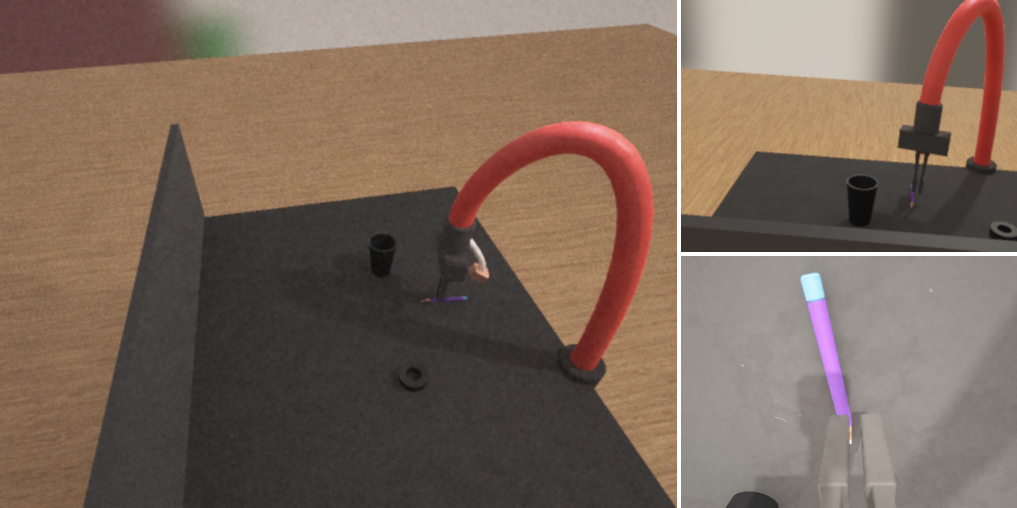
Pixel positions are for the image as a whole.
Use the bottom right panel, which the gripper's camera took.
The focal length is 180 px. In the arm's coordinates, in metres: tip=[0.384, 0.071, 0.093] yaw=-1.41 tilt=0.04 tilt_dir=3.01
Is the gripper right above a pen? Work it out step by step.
Pen: pixel (826, 341)
Where the gripper would land: (854, 396)
Error right in the image ≈ -0.014 m
Error up in the image ≈ 0.041 m
Image right, in the arm's axes = (cos(yaw), sin(yaw)) = (cos(-1.41), sin(-1.41)) = (0.160, -0.987)
Image up, in the arm's axes = (-sin(yaw), cos(yaw)) = (0.987, 0.160)
Move = error right · image right + error up · image up = -0.014 · (0.160, -0.987) + 0.041 · (0.987, 0.160) = (0.038, 0.020) m
New position = tip + move = (0.384, 0.071) + (0.038, 0.020) = (0.422, 0.091) m
Distance to move = √(0.038² + 0.020²) = 0.043 m
Lined up (within 0.02 m)? 0.043 ≥ 0.02, so no
